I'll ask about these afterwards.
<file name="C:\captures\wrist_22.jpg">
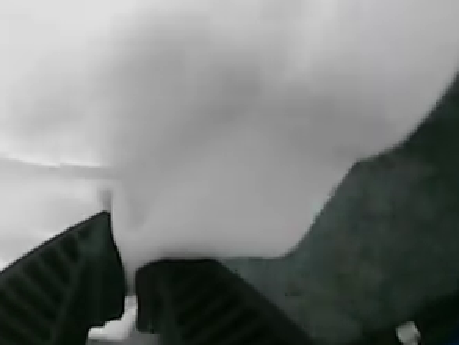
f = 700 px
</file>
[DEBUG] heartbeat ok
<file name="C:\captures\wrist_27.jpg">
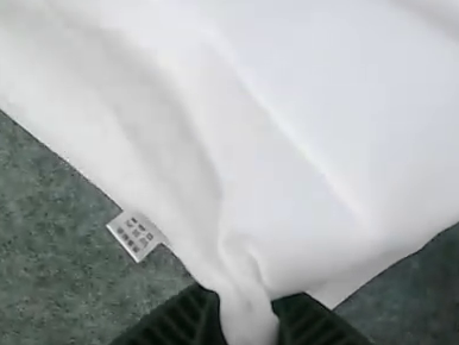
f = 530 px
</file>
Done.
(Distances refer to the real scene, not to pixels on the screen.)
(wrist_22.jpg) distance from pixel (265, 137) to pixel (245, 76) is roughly 1.3 centimeters
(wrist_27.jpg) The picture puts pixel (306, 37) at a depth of 12.9 centimeters.
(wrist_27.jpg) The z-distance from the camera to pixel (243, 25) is 13.0 centimeters.
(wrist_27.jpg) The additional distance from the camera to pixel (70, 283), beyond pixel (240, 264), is 6.2 centimeters.
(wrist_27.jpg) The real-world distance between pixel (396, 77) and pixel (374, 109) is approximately 0.9 centimeters.
